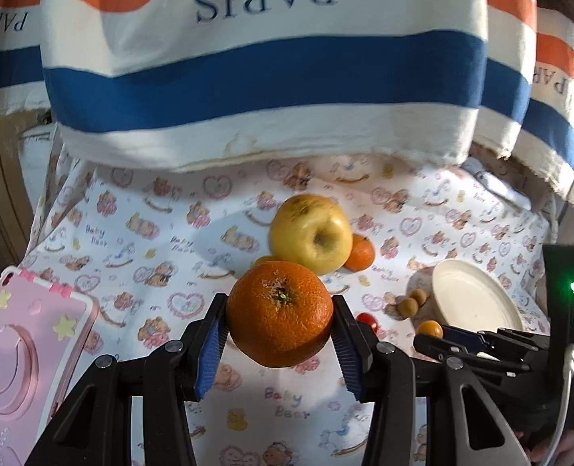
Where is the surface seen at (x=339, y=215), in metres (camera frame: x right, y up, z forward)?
(0.052, 0.017, 0.239)

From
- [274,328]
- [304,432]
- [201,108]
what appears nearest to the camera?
[274,328]

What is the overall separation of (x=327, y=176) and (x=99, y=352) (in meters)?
0.301

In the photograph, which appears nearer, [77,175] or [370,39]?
[370,39]

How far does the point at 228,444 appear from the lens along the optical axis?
121 mm

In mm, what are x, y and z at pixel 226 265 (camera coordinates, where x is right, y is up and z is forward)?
(-68, -37, 269)

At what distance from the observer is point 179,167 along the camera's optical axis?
0.632ft

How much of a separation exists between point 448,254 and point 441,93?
0.299 metres

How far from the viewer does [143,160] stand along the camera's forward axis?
17.7 centimetres

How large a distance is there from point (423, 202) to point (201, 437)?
0.352 meters

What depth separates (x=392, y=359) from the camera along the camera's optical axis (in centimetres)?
6.8

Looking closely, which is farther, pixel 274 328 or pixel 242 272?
pixel 242 272

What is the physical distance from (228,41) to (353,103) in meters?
0.118

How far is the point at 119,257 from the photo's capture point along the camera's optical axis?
0.258 metres

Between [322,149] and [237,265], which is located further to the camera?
[237,265]

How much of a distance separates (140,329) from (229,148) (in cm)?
17.9

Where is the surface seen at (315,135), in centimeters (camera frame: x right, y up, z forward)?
(2.5, 8.1, 19.4)

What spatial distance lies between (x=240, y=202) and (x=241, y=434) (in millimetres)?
246

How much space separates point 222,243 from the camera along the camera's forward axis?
0.969ft

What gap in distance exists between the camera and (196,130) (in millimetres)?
187

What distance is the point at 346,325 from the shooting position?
0.091 meters

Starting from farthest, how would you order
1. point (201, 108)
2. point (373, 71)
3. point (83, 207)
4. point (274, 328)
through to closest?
point (83, 207) > point (201, 108) > point (373, 71) > point (274, 328)

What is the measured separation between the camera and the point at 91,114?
0.140 metres
